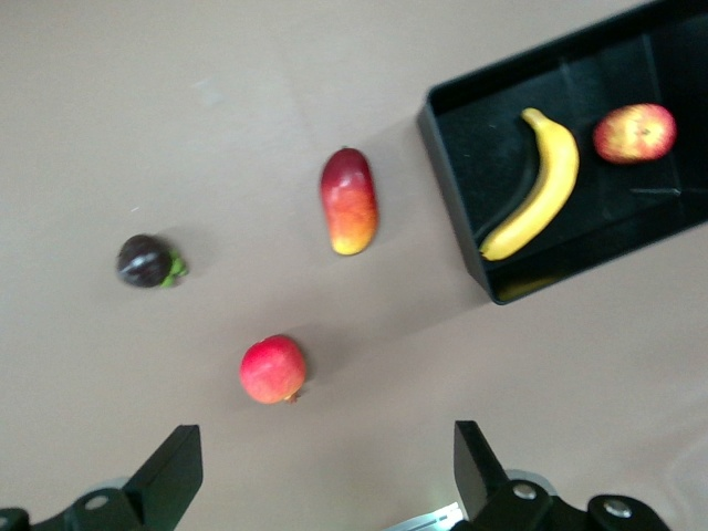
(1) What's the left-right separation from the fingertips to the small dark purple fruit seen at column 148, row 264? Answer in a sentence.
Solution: Centering the tool tip on the small dark purple fruit seen at column 148, row 264 calls for a sideways translation of 22.4 centimetres left.
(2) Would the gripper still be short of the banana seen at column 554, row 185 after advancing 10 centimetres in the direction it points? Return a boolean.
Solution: True
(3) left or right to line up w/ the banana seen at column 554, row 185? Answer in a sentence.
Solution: To center on the banana seen at column 554, row 185, the arm must translate right.
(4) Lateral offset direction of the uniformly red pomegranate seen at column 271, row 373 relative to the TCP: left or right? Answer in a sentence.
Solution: Relative to my fingers, the uniformly red pomegranate seen at column 271, row 373 is on my left.
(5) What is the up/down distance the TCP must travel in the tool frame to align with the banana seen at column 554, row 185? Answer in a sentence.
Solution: In the gripper frame, the vertical correction needed to align with the banana seen at column 554, row 185 is 13.1 centimetres up.
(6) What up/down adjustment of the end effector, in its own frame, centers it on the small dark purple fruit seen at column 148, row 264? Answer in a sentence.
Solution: In the gripper frame, the vertical correction needed to align with the small dark purple fruit seen at column 148, row 264 is 4.1 centimetres up.
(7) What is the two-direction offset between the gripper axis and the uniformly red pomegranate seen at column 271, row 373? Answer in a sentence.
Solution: Aligning the claw with the uniformly red pomegranate seen at column 271, row 373 in gripper coordinates takes 9.1 centimetres left and 8.7 centimetres down.
